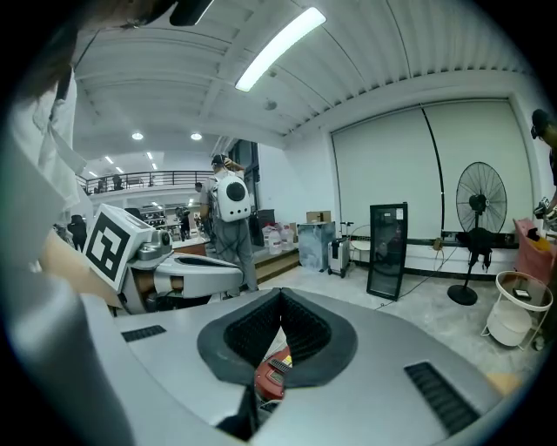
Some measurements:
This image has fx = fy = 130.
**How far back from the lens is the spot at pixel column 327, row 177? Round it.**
roughly 2.4 m

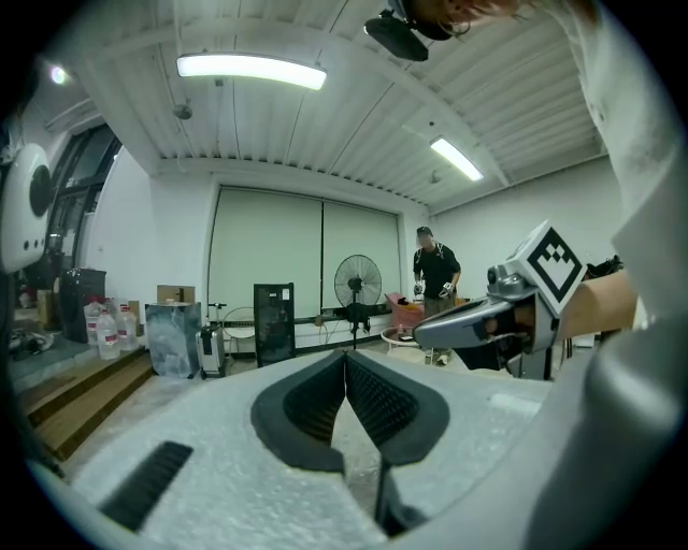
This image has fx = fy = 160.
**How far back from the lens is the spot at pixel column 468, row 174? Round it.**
roughly 1.8 m

